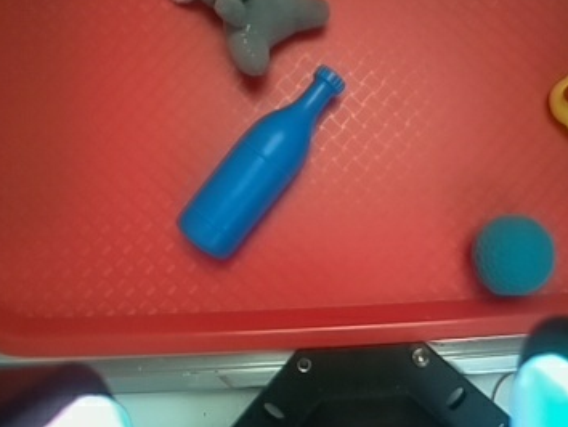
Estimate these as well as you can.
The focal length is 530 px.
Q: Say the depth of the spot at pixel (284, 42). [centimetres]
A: 28.7
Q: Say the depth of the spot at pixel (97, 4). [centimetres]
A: 29.6
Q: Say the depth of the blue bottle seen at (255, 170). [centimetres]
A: 25.9
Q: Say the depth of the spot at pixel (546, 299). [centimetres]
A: 26.6
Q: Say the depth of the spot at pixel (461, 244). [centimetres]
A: 27.5
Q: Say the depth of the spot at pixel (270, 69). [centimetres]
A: 28.7
